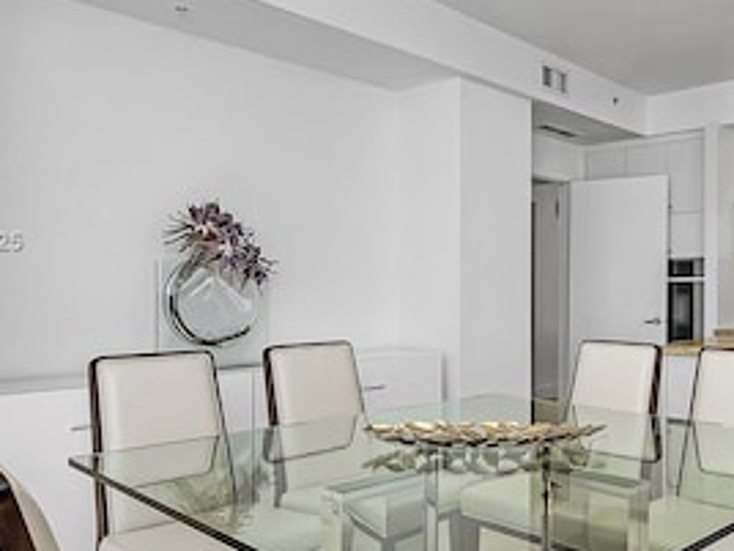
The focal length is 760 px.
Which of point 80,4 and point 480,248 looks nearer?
point 80,4

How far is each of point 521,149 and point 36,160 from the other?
2.45m

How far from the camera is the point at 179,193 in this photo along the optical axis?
3.83 metres

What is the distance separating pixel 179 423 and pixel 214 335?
3.91 ft

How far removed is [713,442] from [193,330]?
238 cm

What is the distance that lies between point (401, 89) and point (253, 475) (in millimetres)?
2931

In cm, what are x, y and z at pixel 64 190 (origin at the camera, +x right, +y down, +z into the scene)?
(-119, -36, 354)

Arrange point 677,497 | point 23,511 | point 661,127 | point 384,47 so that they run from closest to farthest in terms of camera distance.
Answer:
point 23,511, point 677,497, point 384,47, point 661,127

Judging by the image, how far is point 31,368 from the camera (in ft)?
11.4

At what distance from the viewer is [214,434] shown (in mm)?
2628

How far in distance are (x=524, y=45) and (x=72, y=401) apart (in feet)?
9.76

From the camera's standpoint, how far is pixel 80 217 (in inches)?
141

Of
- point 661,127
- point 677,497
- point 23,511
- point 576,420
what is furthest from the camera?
point 661,127

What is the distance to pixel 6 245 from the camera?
3417 millimetres

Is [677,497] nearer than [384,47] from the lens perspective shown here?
Yes

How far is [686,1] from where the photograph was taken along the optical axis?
3567 mm

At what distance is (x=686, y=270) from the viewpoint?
5.12 metres

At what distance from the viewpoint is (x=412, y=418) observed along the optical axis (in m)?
2.67

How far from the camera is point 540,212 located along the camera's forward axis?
19.5 ft

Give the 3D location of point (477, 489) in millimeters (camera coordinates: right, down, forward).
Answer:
(274, 503, 1808)

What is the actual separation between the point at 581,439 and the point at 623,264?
3.37 m

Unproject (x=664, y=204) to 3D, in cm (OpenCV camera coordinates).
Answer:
(212, -51, 510)

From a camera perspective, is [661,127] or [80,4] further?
[661,127]
